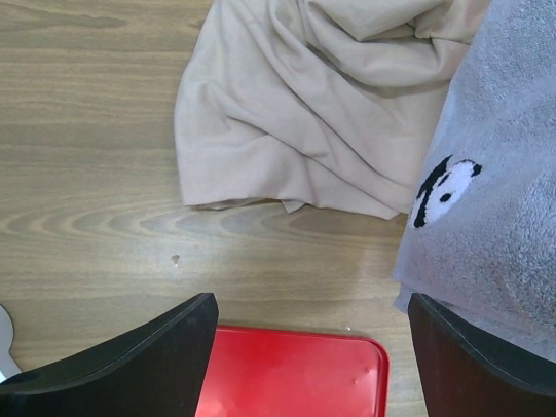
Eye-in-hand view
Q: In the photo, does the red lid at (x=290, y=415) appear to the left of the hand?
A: Yes.
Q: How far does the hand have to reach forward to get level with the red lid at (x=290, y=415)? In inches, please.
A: 1.1 in.
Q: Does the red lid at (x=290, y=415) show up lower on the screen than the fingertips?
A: Yes.
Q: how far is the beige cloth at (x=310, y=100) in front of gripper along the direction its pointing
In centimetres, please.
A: 21.6 cm.
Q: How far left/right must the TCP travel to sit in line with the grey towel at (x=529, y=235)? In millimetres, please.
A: Right by 69 mm.
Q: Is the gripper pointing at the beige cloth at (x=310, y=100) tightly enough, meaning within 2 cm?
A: No.
